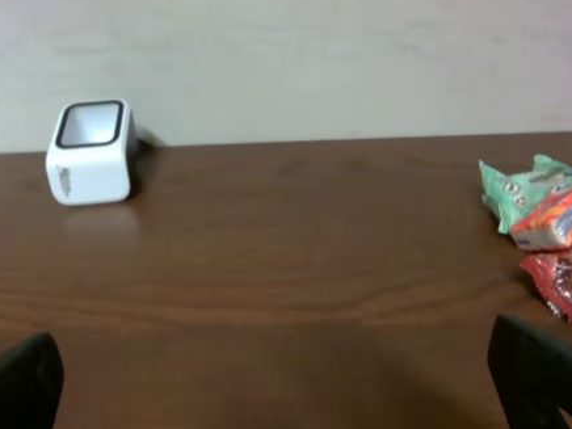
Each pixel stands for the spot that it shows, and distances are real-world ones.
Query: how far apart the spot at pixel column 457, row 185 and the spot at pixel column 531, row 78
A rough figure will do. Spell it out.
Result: twenty-one centimetres
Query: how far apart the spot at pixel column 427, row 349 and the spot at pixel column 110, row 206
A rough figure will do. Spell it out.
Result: thirty-six centimetres
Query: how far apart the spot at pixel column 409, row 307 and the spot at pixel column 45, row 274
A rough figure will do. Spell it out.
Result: thirty-two centimetres
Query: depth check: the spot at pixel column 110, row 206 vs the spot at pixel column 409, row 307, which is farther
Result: the spot at pixel column 110, row 206
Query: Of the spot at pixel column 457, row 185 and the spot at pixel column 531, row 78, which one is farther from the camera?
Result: the spot at pixel column 531, row 78
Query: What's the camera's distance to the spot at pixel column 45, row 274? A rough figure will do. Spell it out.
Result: thirty-eight centimetres
